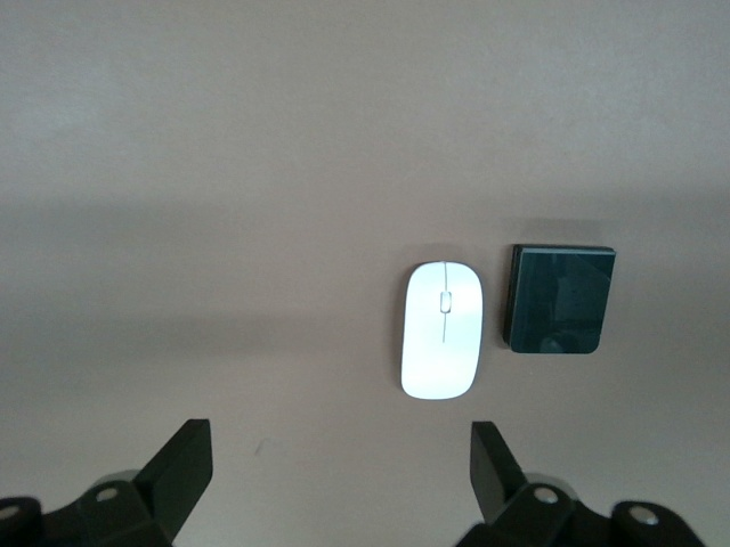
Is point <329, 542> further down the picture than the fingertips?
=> Yes.
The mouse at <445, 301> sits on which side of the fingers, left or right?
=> Easy: right.
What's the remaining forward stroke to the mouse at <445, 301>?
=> Roughly 15.6 cm ahead of the tips.
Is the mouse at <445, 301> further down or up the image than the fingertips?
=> The mouse at <445, 301> is further up in the image.
